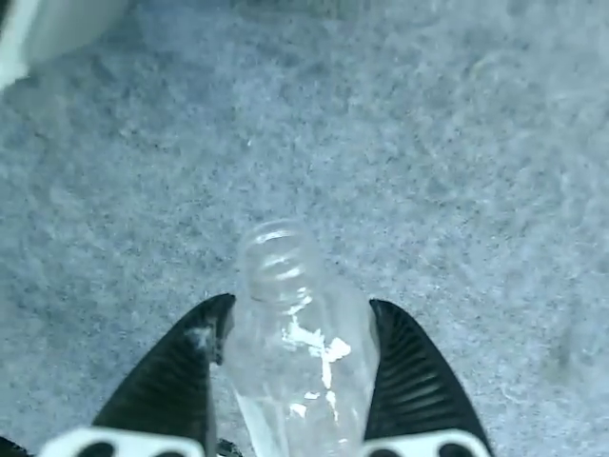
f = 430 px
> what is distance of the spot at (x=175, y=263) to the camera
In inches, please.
7.4 inches
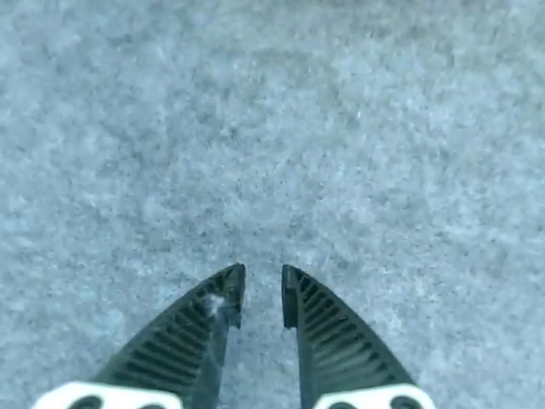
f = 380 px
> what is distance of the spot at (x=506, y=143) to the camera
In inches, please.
5.3 inches
